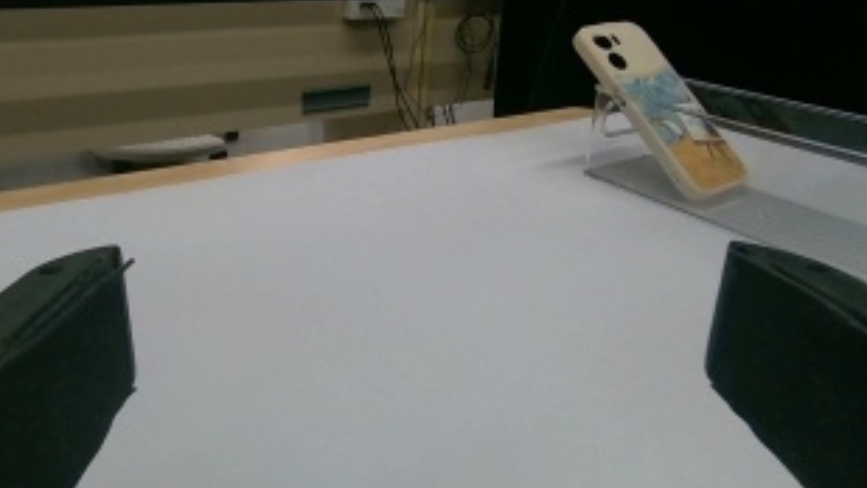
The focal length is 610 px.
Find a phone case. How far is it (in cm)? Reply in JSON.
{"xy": [697, 158], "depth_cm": 45.6}
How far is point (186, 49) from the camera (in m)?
1.443
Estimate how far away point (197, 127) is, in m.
1.543
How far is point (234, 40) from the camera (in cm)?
149.1
